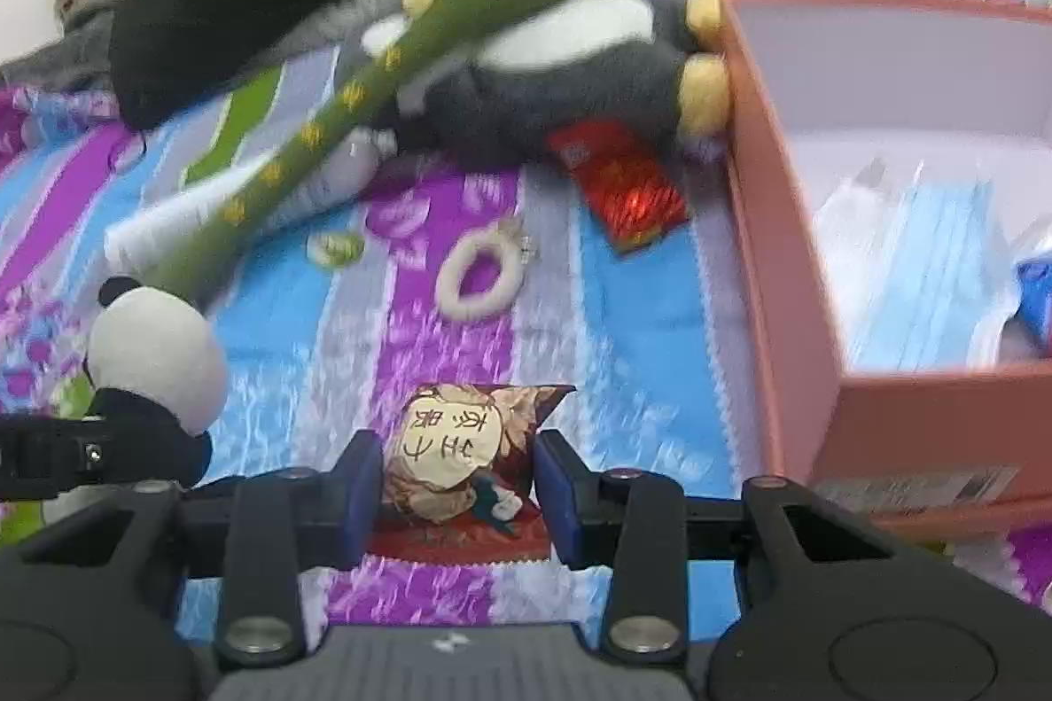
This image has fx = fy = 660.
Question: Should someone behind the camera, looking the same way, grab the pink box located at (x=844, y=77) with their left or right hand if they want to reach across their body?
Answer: Left.

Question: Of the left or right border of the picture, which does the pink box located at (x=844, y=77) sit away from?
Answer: Left.

